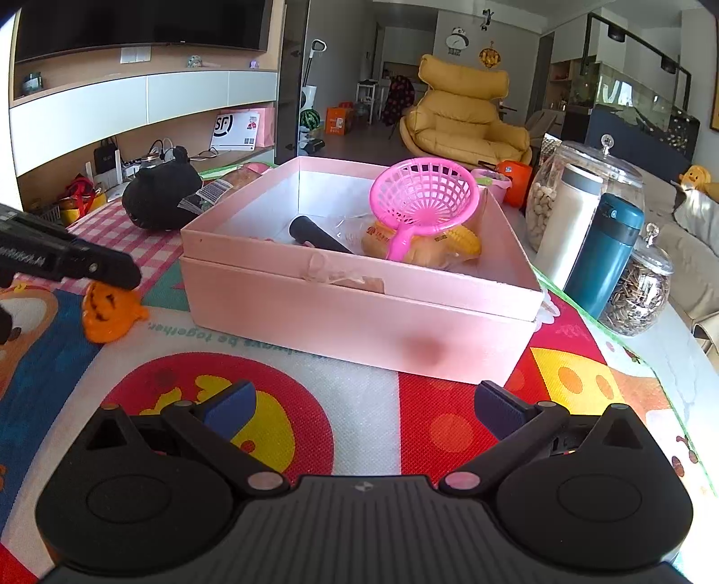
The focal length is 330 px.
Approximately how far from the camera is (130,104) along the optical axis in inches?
31.33

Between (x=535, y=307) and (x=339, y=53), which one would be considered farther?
(x=339, y=53)

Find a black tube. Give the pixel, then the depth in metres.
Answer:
(316,236), 0.278 metres

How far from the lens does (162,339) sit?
18.7 centimetres

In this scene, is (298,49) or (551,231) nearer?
(551,231)

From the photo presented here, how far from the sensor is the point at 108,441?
62mm

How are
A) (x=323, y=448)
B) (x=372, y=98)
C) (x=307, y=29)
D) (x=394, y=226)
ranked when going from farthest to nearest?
(x=372, y=98) → (x=307, y=29) → (x=394, y=226) → (x=323, y=448)

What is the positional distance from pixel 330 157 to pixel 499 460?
298.7cm

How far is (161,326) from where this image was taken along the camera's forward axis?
19.7 cm

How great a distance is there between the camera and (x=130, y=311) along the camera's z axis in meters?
0.187

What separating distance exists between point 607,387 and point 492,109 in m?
2.303

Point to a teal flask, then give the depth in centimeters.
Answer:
[607,256], 32.1 centimeters

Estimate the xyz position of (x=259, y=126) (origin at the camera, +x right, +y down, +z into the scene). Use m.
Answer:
(-0.619, -1.049, 1.713)

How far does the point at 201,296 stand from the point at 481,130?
86.70 inches

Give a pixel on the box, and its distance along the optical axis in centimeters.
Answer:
(360, 310), 16.8 centimeters

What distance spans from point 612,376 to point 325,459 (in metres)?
0.240

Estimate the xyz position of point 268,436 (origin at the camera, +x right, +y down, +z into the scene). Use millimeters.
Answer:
(-46, 64, 147)

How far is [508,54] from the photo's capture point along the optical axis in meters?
3.687

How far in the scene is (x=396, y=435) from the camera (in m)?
0.156

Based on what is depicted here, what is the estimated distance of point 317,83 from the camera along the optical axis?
3.004m
